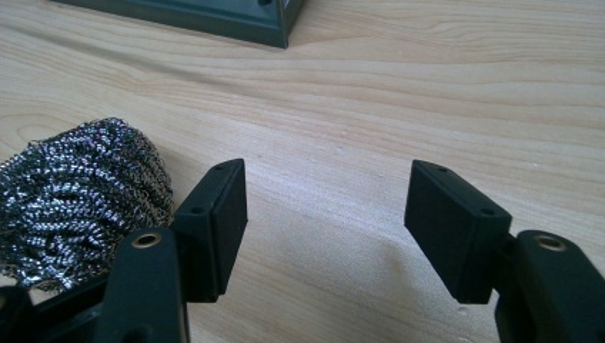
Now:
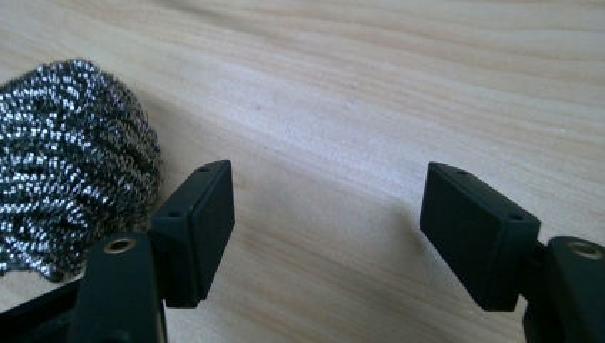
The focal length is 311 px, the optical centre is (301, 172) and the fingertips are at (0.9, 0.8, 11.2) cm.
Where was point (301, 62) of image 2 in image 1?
[297, 117]
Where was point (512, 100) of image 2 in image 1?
[486, 141]
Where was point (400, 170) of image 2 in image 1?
[386, 205]
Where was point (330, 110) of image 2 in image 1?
[322, 156]
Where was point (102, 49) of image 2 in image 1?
[132, 114]
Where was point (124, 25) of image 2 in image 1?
[152, 95]
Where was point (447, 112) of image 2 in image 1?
[427, 153]
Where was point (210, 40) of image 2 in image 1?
[220, 104]
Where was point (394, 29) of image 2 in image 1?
[377, 88]
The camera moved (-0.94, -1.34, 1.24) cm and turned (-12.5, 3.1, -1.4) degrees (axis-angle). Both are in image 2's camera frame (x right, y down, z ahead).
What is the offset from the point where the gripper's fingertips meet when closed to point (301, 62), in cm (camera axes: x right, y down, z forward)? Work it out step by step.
Match in image 1: (297, 117)
Lens distortion: small
Corrected for the turn = (297, 117) rotated by (12.5, -3.1, 1.4) degrees = (282, 42)
Disparity in y = 42 - 62 = -20 px
Pixels from centre = 42 - 172 = -130 px
Depth = (focal length * move down - pixels from centre * move ahead) / disparity = (311 * (-1.34) - (-130) * 1.24) / (-20) = (-416.74 - (-161.2)) / (-20) = -255.54 / (-20) = 12.8 cm
Right of the camera = (x - centre x) * depth / focal length = (301 - 301) * 12.8 / 311 = 0.0 cm
Down from the camera = (y - centre y) * depth / focal length = (62 - 172) * 12.8 / 311 = -4.5 cm
From the fingertips = (right, down, depth) - fingertips = (0.0, -4.5, 12.8) - (0.9, 0.8, 11.2) = (-0.9, -5.3, 1.6) cm
Between the fingers? no
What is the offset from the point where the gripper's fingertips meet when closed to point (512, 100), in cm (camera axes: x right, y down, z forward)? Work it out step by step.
Match in image 1: (486, 141)
Lens distortion: small
Corrected for the turn = (486, 141) rotated by (12.5, -3.1, 1.4) degrees = (473, 76)
Disparity in x = 473 - 512 = -39 px
Pixels from centre = 473 - 301 = 172 px
Depth = (focal length * move right - pixels from centre * move ahead) / disparity = (311 * (-0.94) - 172 * 1.24) / (-39) = (-292.34 - 213.28) / (-39) = -505.62 / (-39) = 13.0 cm
Right of the camera = (x - centre x) * depth / focal length = (512 - 301) * 13.0 / 311 = 8.8 cm
Down from the camera = (y - centre y) * depth / focal length = (100 - 172) * 13.0 / 311 = -3.0 cm
From the fingertips = (right, down, depth) - fingertips = (8.8, -3.0, 13.0) - (0.9, 0.8, 11.2) = (7.9, -3.8, 1.8) cm
Between the fingers? no
